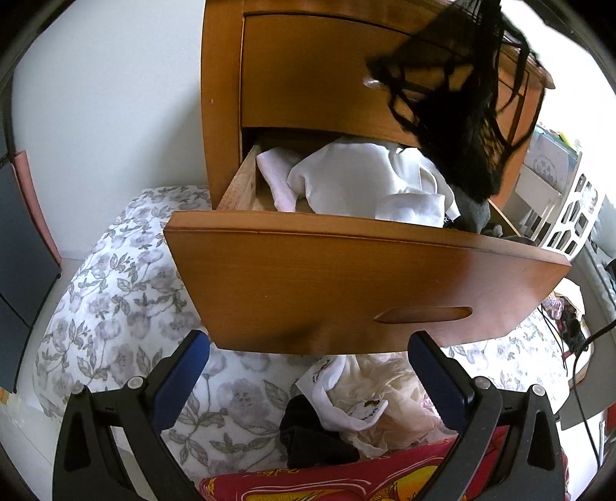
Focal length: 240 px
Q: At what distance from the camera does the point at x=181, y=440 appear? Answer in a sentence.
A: The point at x=181, y=440 sits 22.2cm from the camera.
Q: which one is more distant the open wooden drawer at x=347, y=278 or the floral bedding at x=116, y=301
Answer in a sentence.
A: Between the open wooden drawer at x=347, y=278 and the floral bedding at x=116, y=301, the object deeper in the scene is the floral bedding.
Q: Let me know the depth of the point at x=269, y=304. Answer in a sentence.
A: The photo places the point at x=269, y=304 at a depth of 15.7cm.
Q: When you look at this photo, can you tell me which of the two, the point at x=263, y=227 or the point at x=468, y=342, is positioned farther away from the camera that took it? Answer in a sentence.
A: Depth comparison of the point at x=263, y=227 and the point at x=468, y=342: the farther is the point at x=468, y=342.
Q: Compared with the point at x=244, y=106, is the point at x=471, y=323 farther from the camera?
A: no
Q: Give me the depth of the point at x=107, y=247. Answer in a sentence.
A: As far as I can tell, the point at x=107, y=247 is 45.2cm from the camera.
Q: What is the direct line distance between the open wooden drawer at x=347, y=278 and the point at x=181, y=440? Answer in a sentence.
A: As the crow flies, the open wooden drawer at x=347, y=278 to the point at x=181, y=440 is 31.5cm.
